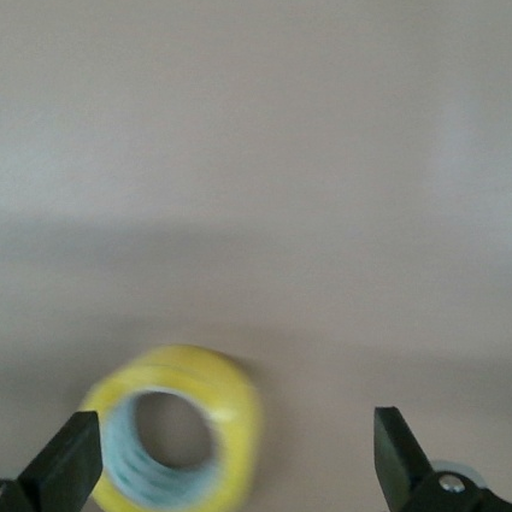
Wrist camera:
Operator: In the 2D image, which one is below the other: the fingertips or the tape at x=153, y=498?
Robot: the tape at x=153, y=498
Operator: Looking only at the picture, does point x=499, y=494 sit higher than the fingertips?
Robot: no
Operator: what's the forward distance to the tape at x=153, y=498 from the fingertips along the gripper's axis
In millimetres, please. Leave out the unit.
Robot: 115
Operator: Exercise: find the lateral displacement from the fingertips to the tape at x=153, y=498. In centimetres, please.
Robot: 6.1 left
